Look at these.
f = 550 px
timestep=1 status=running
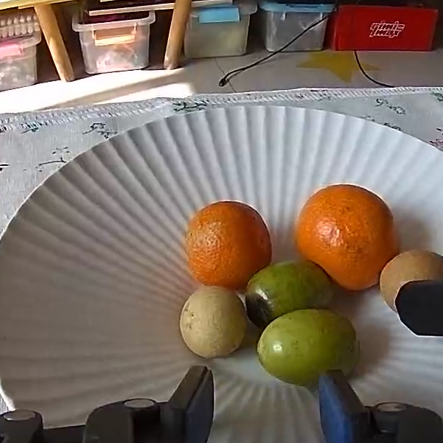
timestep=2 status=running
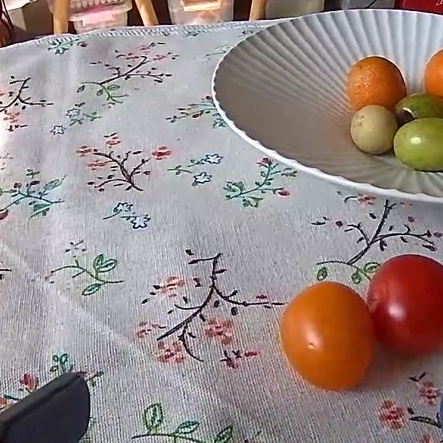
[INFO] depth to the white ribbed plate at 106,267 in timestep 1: 21 cm
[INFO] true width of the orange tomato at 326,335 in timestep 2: 3 cm
